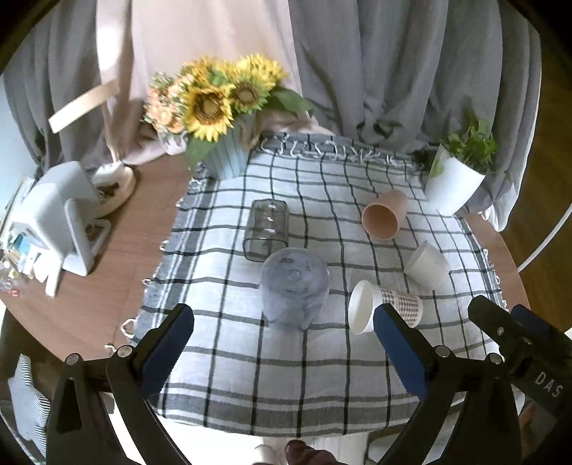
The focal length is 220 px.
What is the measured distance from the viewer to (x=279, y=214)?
335mm

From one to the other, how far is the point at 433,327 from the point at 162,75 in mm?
603

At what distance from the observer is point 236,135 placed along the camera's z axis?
0.38m

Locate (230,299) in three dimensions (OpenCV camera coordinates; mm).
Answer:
(-77, 82, 302)

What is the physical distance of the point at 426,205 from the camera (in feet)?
1.52

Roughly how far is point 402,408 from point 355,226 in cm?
32.5

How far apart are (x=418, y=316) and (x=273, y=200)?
0.28 m

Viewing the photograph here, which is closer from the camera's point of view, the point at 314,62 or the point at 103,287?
the point at 103,287

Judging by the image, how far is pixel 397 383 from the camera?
228 millimetres

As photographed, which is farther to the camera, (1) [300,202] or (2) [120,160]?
(2) [120,160]

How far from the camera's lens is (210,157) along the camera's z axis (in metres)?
0.42

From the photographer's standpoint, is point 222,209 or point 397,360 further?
point 222,209

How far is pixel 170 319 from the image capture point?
0.09 m

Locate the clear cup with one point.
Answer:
[294, 286]

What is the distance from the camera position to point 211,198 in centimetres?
43.0

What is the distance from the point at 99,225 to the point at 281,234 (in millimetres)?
422

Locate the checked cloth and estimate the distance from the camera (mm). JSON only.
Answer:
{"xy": [250, 376], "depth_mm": 238}

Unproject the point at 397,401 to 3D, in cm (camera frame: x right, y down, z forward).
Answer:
(15.6, 21.6, 21.1)

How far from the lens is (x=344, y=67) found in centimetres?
35.1
